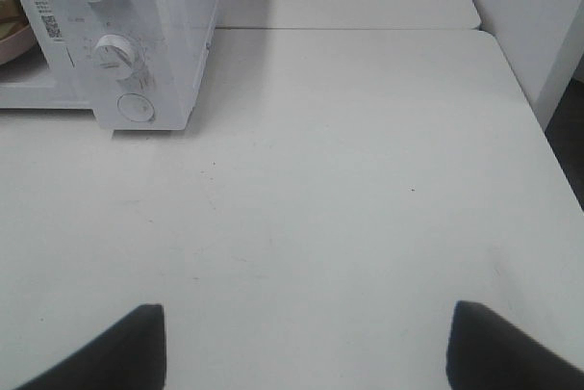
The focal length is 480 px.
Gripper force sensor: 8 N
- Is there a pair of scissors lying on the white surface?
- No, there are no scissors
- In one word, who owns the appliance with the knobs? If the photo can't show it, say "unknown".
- Unknown
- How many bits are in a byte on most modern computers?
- Eight bits
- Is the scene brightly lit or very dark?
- Brightly lit
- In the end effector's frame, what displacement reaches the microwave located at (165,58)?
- Left: 126 millimetres, up: 45 millimetres and forward: 377 millimetres
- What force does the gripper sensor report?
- 8 N
